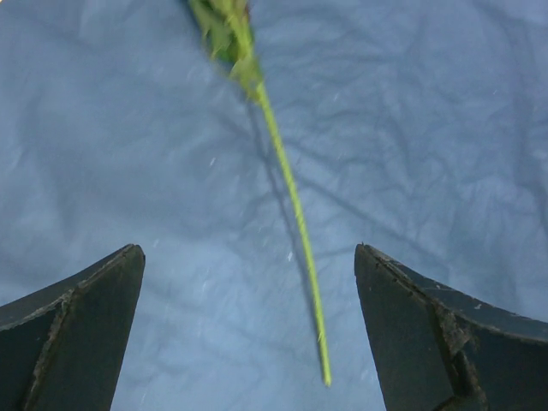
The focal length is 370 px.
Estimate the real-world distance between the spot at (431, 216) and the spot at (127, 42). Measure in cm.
About 27.0 centimeters.
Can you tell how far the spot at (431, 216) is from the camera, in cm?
About 31.7 centimeters.
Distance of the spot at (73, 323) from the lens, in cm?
About 8.7 centimeters.
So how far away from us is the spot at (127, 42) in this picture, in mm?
About 244 millimeters.
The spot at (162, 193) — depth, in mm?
About 254 millimeters.
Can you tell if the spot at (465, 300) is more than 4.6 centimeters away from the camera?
Yes.
